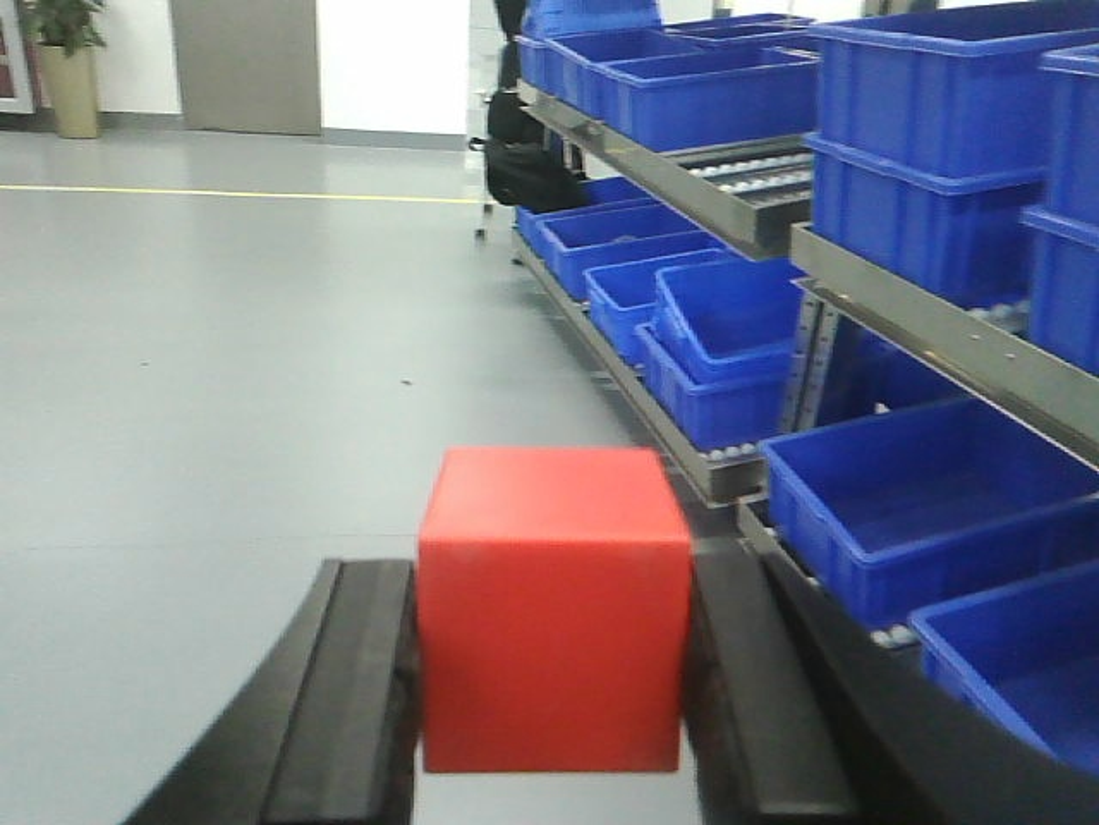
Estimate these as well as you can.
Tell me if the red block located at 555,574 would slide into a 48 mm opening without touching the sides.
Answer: yes
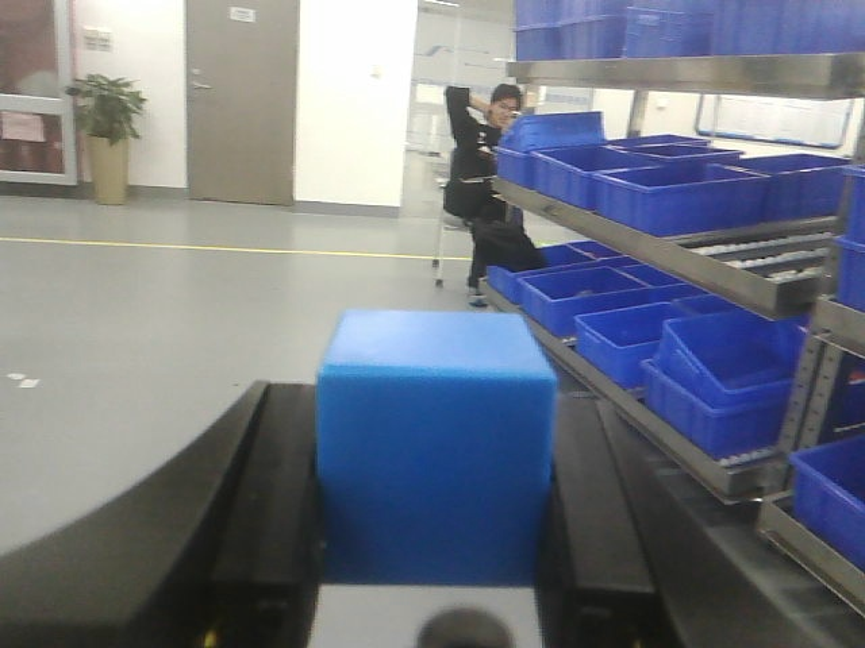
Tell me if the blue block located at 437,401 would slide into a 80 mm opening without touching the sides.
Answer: yes
